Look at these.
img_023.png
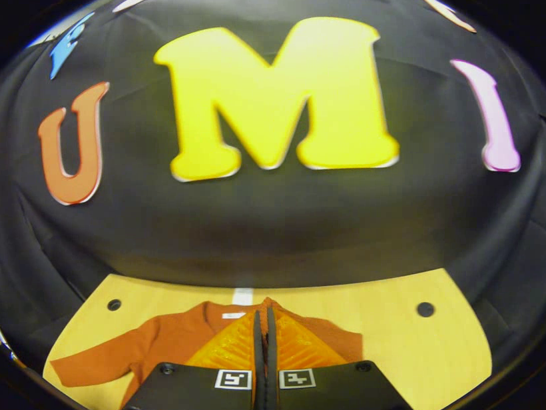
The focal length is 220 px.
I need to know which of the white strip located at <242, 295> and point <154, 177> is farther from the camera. It would be the white strip located at <242, 295>.
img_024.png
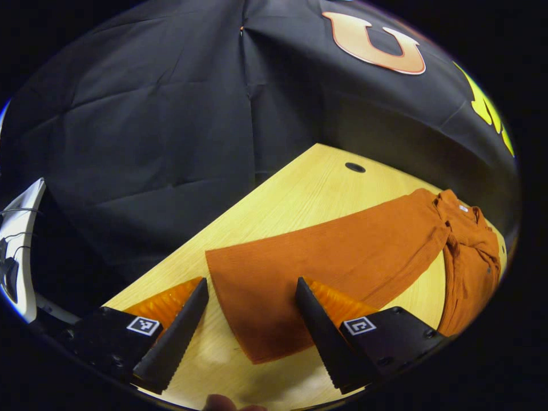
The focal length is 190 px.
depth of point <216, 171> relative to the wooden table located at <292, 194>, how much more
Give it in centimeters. Around 27.0 cm deeper.
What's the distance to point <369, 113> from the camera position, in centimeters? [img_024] Somewhere near 38.8 cm.
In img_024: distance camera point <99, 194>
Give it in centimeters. It's about 38.1 cm away.
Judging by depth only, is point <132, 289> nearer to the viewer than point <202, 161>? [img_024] Yes.
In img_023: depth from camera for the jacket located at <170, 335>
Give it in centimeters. It's about 37.1 cm away.
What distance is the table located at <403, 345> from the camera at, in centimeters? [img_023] It's roughly 29.1 cm from the lens.
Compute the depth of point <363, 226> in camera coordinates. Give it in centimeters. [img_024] Point <363, 226> sits about 22.7 cm away.
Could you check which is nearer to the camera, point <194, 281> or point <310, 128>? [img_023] Point <310, 128>, it seems.
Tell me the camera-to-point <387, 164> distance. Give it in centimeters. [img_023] It's roughly 30.2 cm from the lens.
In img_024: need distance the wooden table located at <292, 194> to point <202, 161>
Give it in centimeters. approx 35.8 cm
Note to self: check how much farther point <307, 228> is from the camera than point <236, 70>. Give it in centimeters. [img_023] My estimate is 11.3 cm.
